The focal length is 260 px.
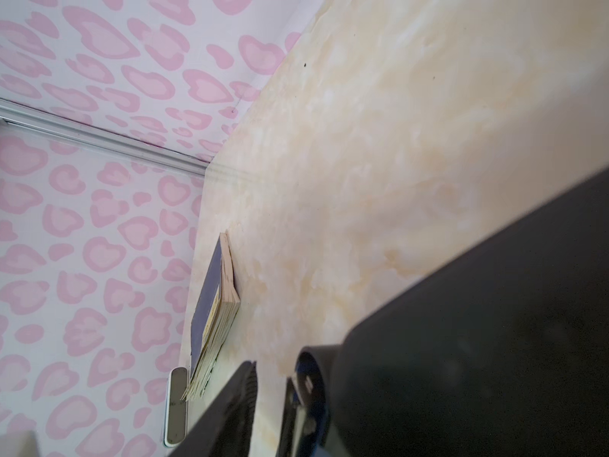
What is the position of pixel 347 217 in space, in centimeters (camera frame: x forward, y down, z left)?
(16.2, -0.7, -2.8)

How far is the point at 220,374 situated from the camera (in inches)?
12.72

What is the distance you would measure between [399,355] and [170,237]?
0.680 m

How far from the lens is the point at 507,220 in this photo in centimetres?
8.6

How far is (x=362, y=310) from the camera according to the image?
0.140 metres

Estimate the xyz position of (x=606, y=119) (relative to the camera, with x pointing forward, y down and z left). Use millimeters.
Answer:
(69, -30, -88)

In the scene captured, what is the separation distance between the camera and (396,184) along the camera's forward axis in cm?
13.2

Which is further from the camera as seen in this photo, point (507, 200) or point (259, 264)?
point (259, 264)

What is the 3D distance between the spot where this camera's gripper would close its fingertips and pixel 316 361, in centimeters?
0.4

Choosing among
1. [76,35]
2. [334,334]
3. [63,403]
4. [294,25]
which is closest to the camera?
[334,334]

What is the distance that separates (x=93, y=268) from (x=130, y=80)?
37.9 cm

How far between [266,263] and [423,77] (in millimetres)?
194

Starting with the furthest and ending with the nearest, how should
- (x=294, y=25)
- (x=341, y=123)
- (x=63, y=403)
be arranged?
(x=63, y=403) → (x=294, y=25) → (x=341, y=123)

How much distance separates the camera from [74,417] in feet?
1.766

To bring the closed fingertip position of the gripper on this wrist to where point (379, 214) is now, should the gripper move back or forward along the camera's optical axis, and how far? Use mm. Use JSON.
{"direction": "forward", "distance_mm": 45}

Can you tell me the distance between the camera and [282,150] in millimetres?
265

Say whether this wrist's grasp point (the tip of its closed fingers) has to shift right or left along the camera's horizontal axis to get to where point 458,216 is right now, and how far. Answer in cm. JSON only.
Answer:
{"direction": "right", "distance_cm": 5.8}

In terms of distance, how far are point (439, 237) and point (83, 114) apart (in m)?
0.681

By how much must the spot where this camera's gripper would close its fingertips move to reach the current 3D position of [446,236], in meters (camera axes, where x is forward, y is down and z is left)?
(0.011, -0.047, -0.055)

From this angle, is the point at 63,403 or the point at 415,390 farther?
the point at 63,403

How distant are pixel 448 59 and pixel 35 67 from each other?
58.9cm

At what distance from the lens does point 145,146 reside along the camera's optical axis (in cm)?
61.8

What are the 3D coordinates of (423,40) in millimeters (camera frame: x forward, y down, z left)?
(130, -93, -63)

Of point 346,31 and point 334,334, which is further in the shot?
point 346,31

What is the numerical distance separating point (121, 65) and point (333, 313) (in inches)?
18.14

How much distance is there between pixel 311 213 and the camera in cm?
19.9

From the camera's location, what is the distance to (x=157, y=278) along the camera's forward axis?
0.634 metres
